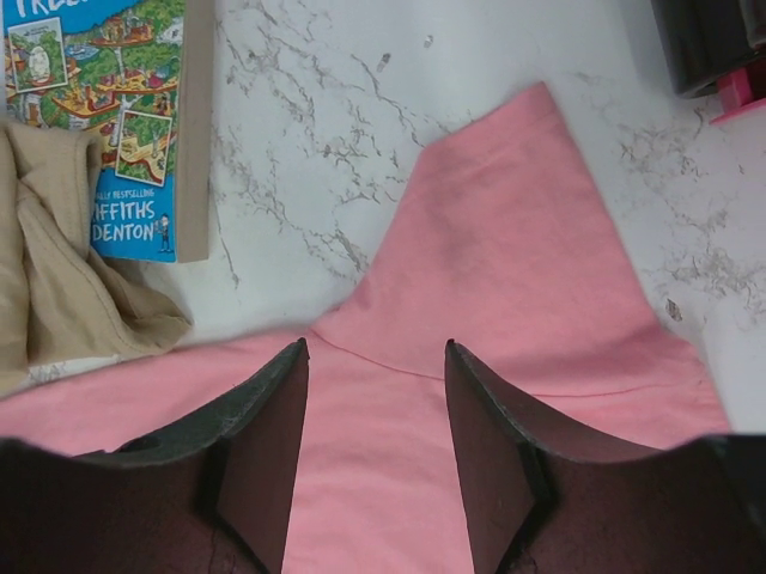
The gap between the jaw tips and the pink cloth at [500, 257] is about 12.9 cm.
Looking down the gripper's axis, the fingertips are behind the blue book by 19.1 cm.
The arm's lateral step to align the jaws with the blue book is 15.8 cm to the left.
